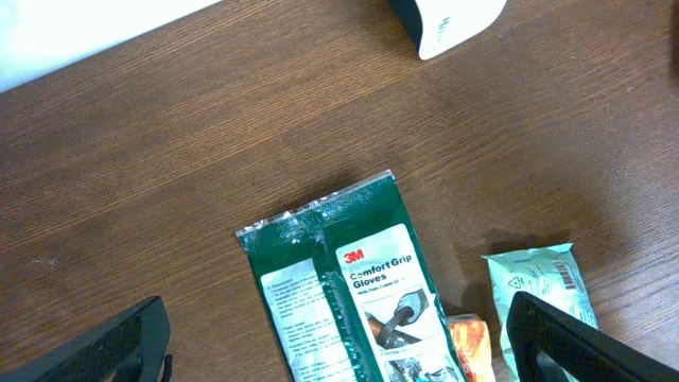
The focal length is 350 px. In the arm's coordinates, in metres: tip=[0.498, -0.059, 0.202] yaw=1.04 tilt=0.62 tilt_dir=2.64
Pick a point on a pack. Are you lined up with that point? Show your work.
Pack: pixel (345, 282)
Where the gripper would land, going straight down: (342, 272)
Gap right in the image ≈ 0.002 m
Gap up in the image ≈ -0.008 m
Image right, in the arm's axes = (cos(yaw), sin(yaw)) = (cos(1.04), sin(1.04)) = (0.506, 0.862)
Image up, in the arm's axes = (-sin(yaw), cos(yaw)) = (-0.862, 0.506)
Move = gap right * image right + gap up * image up = 0.002 * (0.506, 0.862) + (-0.008) * (-0.862, 0.506) = (0.008, -0.002) m
Goal = tip + move = (0.498, -0.059) + (0.008, -0.002) = (0.506, -0.061) m
Distance to move = sqrt(0.008^2 + (-0.002)^2) = 0.008 m
Lined up (within 0.02 m)? 0.008 < 0.02, so yes
